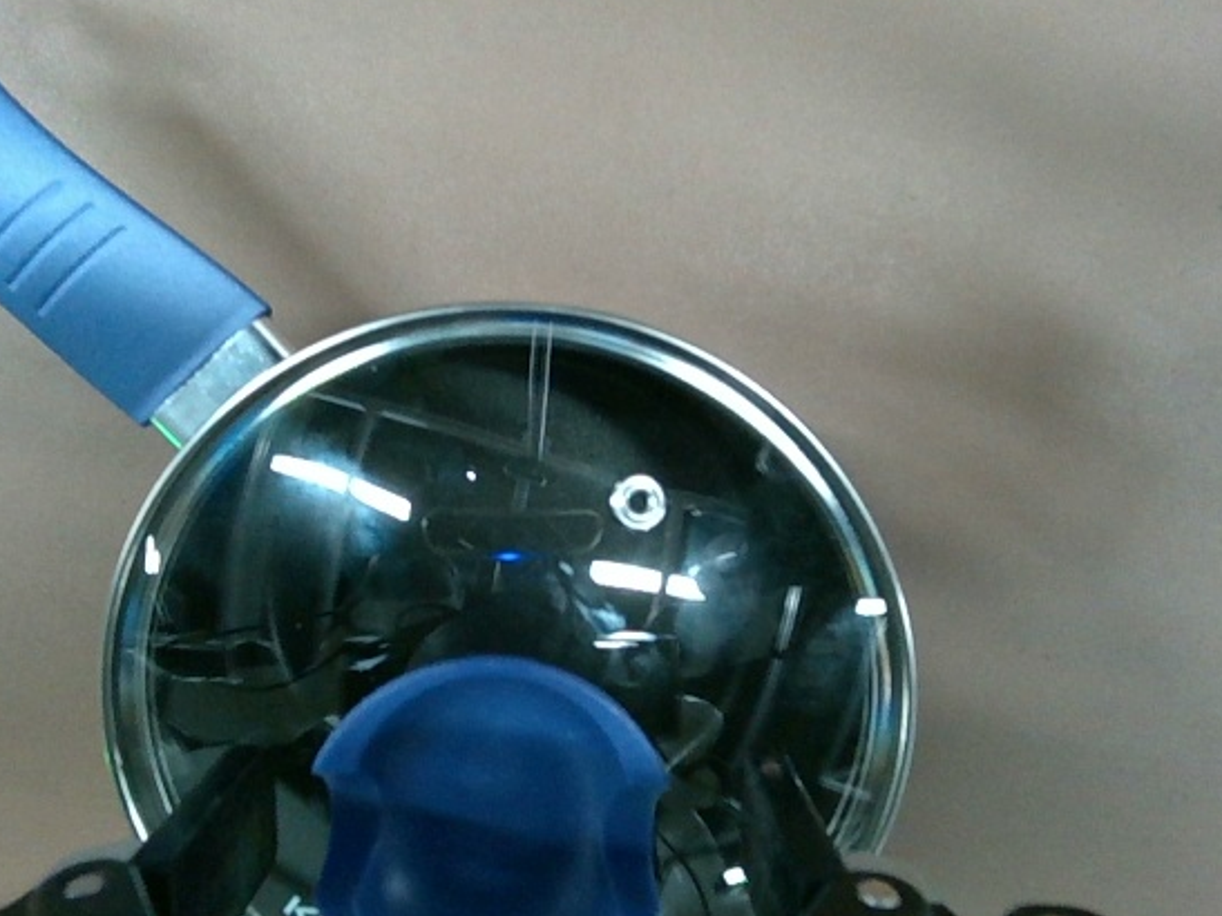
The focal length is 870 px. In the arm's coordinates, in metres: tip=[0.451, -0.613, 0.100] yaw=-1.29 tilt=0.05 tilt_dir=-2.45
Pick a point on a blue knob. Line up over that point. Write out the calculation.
Blue knob: pixel (490, 843)
Where the gripper would land: (508, 808)
Gap right in the image ≈ -0.002 m
Gap up in the image ≈ 0.009 m (measured in the arm's xy plane; from this camera angle, the point appears below the landing spot)
Image right, in the arm's axes = (cos(yaw), sin(yaw)) = (cos(-1.29), sin(-1.29)) = (0.277, -0.961)
Image up, in the arm's axes = (-sin(yaw), cos(yaw)) = (0.961, 0.277)
Move = gap right × image right + gap up × image up = -0.002 × (0.277, -0.961) + 0.009 × (0.961, 0.277) = (0.008, 0.004) m
Target = tip + move = (0.451, -0.613) + (0.008, 0.004) = (0.459, -0.609) m
Length of the move = √(0.008² + 0.004²) = 0.009 m
Lined up before moving (within 0.02 m)? 0.009 < 0.02, so yes
